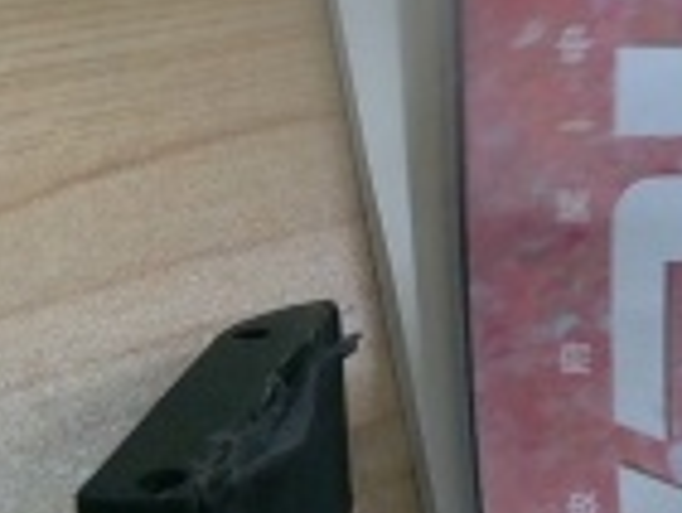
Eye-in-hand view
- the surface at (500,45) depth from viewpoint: 116 mm
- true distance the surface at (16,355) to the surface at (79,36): 41 mm
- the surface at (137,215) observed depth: 119 mm
